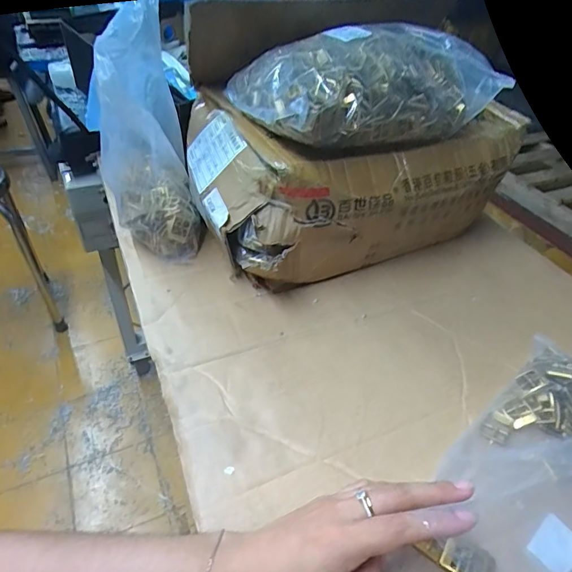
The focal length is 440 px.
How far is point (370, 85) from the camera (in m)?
0.484
